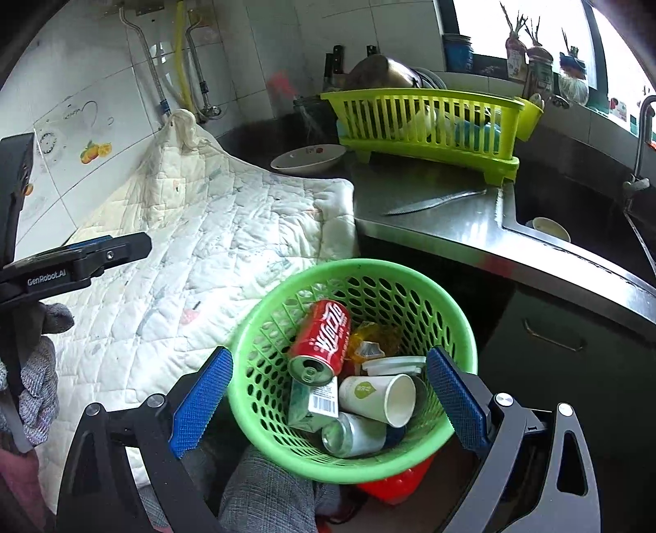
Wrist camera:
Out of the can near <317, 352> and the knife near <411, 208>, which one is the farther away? It would be the knife.
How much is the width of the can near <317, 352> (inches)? The can near <317, 352>: about 2.4 inches.
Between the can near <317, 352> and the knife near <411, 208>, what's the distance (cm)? Around 25.6 centimeters, point to point.
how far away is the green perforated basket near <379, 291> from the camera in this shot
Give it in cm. 35.3 centimeters or so.
